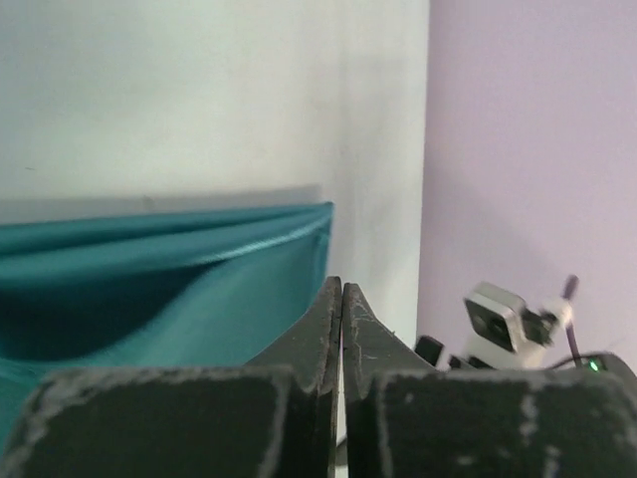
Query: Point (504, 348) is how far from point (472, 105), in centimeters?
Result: 38 cm
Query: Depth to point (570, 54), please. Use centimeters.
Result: 50 cm
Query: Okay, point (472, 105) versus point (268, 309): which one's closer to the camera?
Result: point (268, 309)
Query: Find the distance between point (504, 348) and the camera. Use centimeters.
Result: 31 cm
